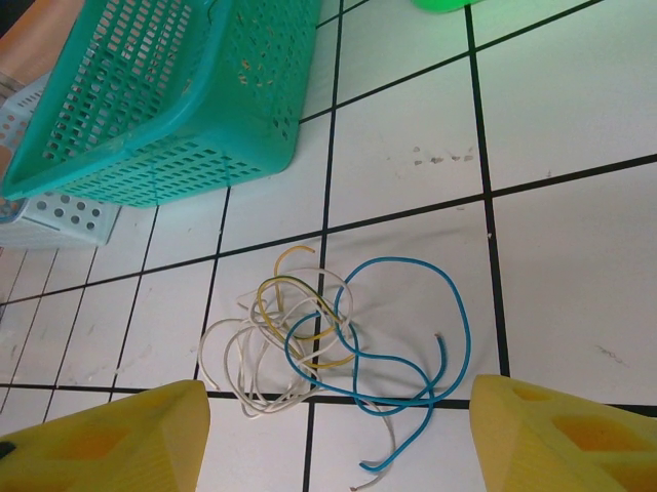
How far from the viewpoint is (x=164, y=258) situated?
0.350 m

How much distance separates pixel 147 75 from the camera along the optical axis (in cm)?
42.7

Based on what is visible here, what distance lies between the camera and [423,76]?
25.7cm

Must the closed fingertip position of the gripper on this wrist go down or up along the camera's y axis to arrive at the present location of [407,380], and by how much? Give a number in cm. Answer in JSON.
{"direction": "down", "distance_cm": 2.8}

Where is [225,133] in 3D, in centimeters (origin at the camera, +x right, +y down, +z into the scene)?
(-6.0, -6.8, 23.7)

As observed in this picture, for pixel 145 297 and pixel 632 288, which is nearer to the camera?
pixel 632 288

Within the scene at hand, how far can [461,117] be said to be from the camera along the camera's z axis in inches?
9.06

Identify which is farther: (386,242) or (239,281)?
(239,281)

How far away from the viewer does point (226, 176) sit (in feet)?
0.984

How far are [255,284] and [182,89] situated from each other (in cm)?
27.8

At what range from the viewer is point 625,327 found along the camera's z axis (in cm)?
15.4

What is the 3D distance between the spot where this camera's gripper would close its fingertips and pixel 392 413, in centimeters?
10.8

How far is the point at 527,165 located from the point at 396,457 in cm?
15.3

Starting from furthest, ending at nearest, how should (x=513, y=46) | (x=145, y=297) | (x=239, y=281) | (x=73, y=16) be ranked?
(x=73, y=16), (x=145, y=297), (x=239, y=281), (x=513, y=46)

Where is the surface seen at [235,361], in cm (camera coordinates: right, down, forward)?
(-6.0, 7.2, 26.1)

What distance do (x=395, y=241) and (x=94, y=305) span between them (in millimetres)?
316

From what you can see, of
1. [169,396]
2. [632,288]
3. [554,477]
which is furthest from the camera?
[632,288]

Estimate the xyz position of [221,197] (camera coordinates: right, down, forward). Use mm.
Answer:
(-88, -44, 335)

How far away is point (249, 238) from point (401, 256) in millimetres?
124

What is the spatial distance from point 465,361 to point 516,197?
0.271ft

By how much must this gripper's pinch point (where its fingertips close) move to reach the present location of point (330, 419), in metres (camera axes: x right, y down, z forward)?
(-0.001, 0.053, 0.116)

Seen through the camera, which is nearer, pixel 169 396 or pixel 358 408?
pixel 169 396

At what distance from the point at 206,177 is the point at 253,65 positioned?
9.2 cm

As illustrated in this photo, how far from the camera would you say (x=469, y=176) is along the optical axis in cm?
21.4

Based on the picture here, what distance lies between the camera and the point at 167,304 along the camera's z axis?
1.060 ft

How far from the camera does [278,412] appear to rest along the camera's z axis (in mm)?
228

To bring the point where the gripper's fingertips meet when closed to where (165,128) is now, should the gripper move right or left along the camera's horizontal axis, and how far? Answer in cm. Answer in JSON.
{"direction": "left", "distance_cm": 8.2}
